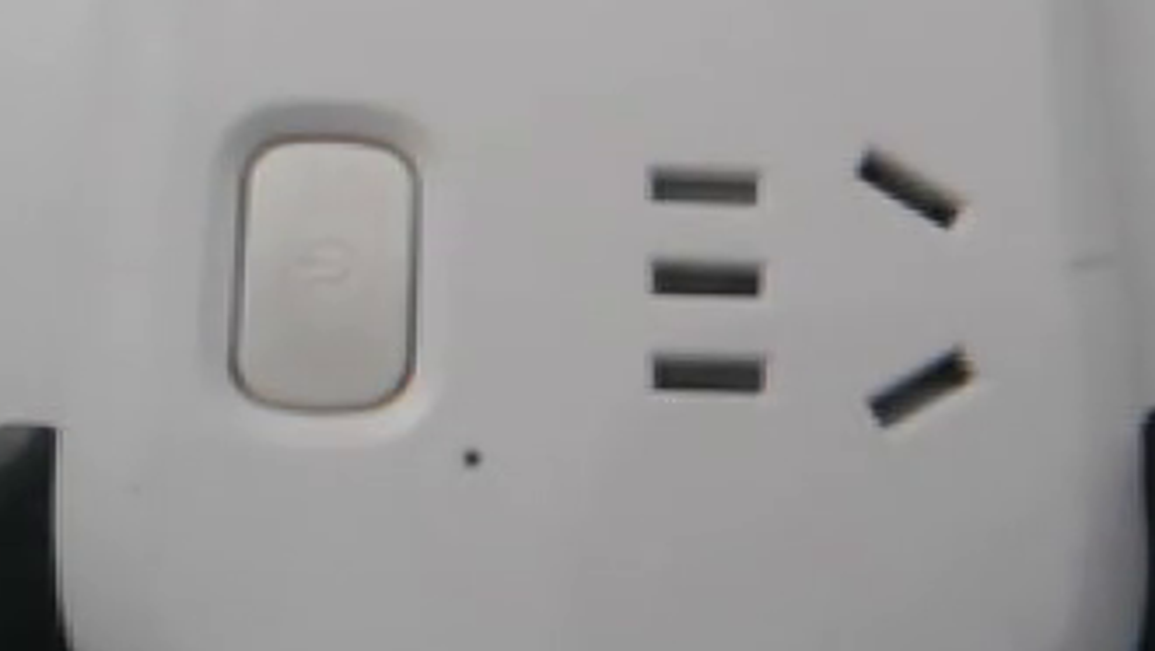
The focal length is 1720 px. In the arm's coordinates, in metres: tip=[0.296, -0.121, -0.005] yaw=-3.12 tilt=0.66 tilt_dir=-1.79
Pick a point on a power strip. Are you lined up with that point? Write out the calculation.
Power strip: at (600, 411)
Going straight down, the gripper lands at: (605, 615)
Offset right in the picture ~ -0.004 m
Offset up in the picture ~ 0.011 m
Picture right, in the arm's axes = (cos(yaw), sin(yaw)) = (cos(-3.12), sin(-3.12)) = (-1.000, -0.022)
Picture up, in the arm's axes = (-sin(yaw), cos(yaw)) = (0.022, -1.000)
Move = offset right * picture right + offset up * picture up = -0.004 * (-1.000, -0.022) + 0.011 * (0.022, -1.000) = (0.004, -0.011) m
New position = tip + move = (0.296, -0.121) + (0.004, -0.011) = (0.300, -0.132) m
Distance to move = sqrt(0.004**2 + (-0.011)**2) = 0.012 m
Lined up (within 0.02 m)? 0.012 < 0.02, so yes
